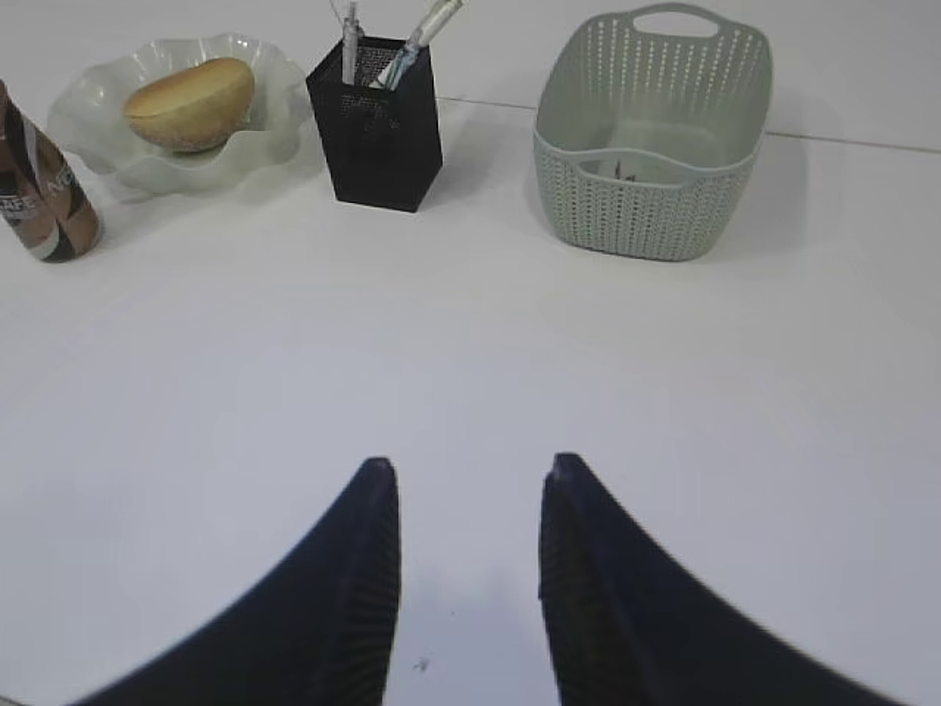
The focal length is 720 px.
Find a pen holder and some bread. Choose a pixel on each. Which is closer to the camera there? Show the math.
Pen holder: pixel (380, 138), depth ≈ 53.3 cm
Bread: pixel (187, 111), depth ≈ 60.9 cm
Comparison: 53.3 < 60.9
Closer to the camera: pen holder
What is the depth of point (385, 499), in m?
0.101
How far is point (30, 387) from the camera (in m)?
0.481
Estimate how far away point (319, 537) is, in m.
0.091
